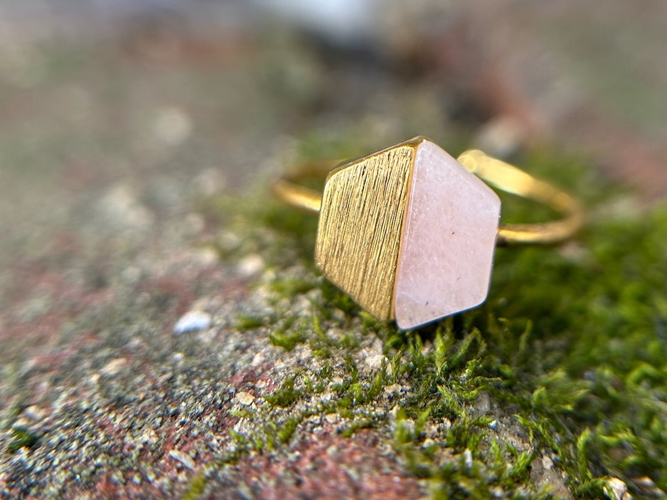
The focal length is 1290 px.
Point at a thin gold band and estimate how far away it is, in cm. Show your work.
Pixel: (477, 167)
Edges: (278, 179), (581, 206)
Apparent size = sqrt((581 - 278)**2 + (206 - 179)**2) = 304 px
Actual size ~ 2.3 cm
Depth = focal length * actual size / apparent size = 1290 * 2.3 / 304 = 9.8 cm
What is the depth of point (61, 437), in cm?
7.2
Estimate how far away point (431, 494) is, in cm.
6.7
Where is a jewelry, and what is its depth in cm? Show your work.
Pixel: (419, 226)
Edges: (280, 198), (581, 224)
Apparent size = sqrt((581 - 280)**2 + (224 - 198)**2) = 302 px
Actual size ~ 1.8 cm
Depth = focal length * actual size / apparent size = 1290 * 1.8 / 302 = 7.7 cm
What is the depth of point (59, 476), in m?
0.070
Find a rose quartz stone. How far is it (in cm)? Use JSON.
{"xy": [445, 240], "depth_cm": 7.8}
